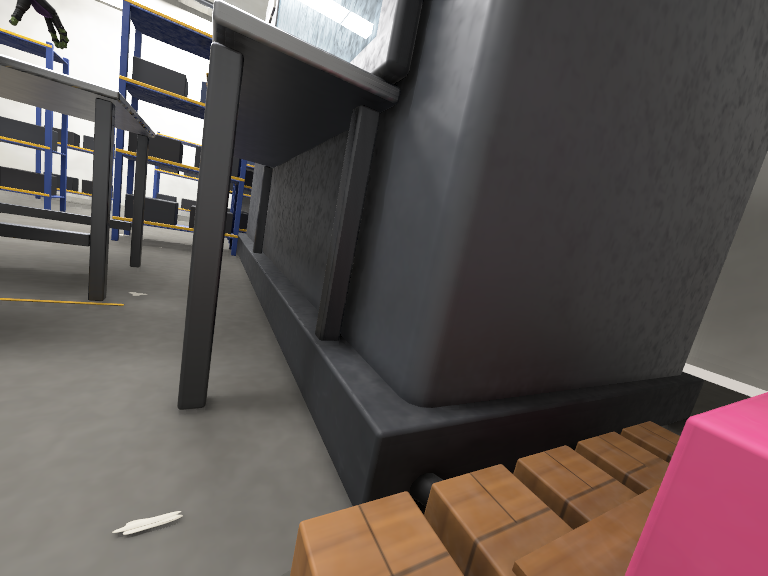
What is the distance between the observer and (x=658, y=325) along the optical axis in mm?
1053

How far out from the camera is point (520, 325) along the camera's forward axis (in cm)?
69.9

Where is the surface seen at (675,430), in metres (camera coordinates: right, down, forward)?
(1.099, 0.537, 1.174)

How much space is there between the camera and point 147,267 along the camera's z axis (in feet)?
6.499

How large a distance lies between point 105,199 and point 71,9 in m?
7.870

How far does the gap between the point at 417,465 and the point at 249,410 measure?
0.459 metres

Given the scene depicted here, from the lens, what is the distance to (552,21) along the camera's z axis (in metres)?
0.535

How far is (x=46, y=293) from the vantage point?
1261mm

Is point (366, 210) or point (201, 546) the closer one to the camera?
point (201, 546)

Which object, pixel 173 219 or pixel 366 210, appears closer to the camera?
pixel 366 210

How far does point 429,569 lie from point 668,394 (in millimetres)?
1259

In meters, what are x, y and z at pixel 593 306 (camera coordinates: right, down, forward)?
(0.556, 0.049, 0.826)

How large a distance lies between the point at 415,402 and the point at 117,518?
0.509 m

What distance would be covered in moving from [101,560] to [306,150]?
1464 mm

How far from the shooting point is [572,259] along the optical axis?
0.730 meters

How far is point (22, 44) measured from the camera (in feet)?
10.317

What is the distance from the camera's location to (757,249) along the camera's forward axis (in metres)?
2.115

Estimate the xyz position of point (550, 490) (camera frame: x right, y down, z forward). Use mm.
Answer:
(260, 317, 487)

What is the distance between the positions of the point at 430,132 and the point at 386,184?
0.583ft

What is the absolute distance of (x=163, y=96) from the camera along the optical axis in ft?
8.479

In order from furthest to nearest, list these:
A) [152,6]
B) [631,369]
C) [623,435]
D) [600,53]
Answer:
[152,6] → [631,369] → [623,435] → [600,53]

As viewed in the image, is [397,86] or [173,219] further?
[173,219]

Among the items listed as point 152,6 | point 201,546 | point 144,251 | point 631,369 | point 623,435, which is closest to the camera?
point 201,546
